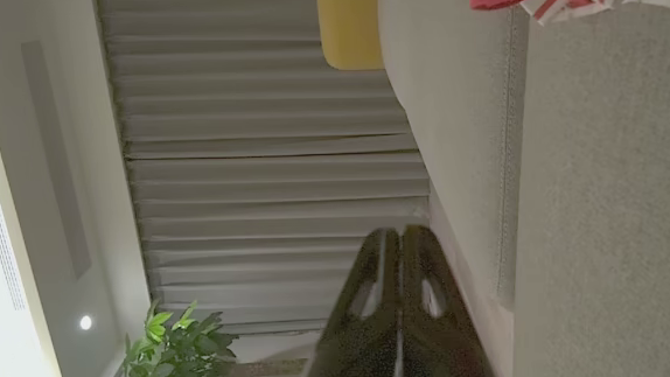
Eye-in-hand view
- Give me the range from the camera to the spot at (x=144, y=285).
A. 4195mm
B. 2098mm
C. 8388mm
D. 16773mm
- A.
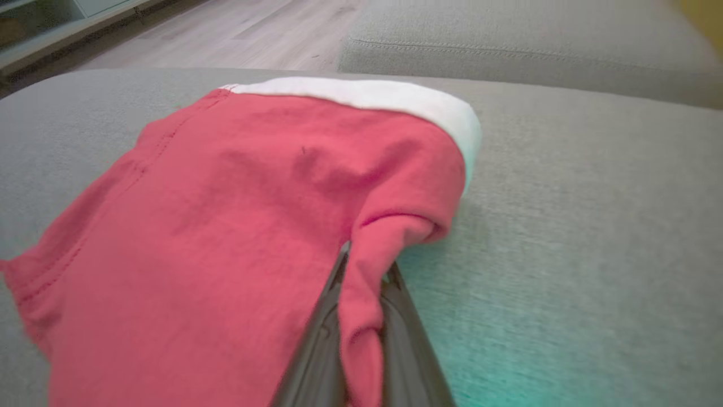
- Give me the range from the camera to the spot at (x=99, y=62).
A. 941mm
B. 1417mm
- B.
